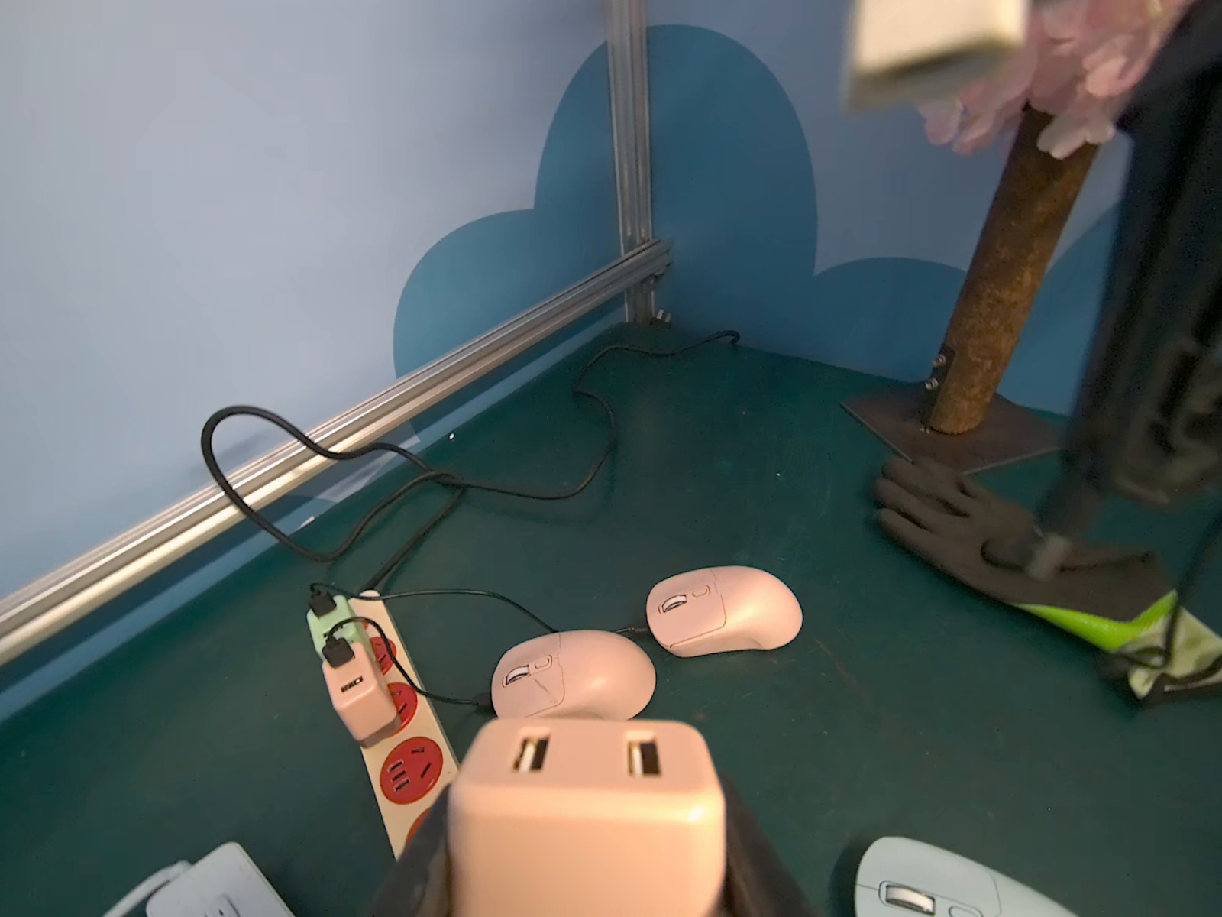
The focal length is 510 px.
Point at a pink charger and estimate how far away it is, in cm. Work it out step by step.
Location: (583, 784)
Endpoints: (447, 817), (725, 817)
Size in pixels = 725 - 447 = 278 px
True size ~ 3.9 cm
Depth = focal length * true size / size in pixels = 510 * 3.9 / 278 = 7.2 cm
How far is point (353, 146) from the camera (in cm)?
44.4
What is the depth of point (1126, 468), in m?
0.12
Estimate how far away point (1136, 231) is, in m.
0.11
